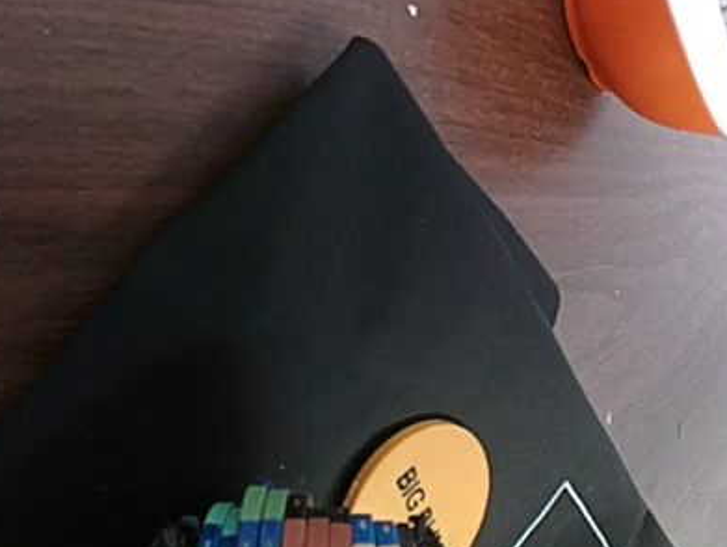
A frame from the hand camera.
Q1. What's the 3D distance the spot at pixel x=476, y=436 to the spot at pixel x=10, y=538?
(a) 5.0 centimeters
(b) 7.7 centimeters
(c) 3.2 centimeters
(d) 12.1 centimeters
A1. (d) 12.1 centimeters

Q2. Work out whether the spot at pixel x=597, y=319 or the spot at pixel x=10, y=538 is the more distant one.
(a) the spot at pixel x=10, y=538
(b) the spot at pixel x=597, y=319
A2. (b) the spot at pixel x=597, y=319

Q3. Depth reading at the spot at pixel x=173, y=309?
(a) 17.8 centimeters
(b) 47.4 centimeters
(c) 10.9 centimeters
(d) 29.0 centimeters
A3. (c) 10.9 centimeters

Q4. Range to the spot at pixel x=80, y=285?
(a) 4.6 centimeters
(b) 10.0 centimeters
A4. (b) 10.0 centimeters

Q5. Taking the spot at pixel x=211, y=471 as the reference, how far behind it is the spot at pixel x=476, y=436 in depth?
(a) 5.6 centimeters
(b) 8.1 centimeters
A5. (a) 5.6 centimeters

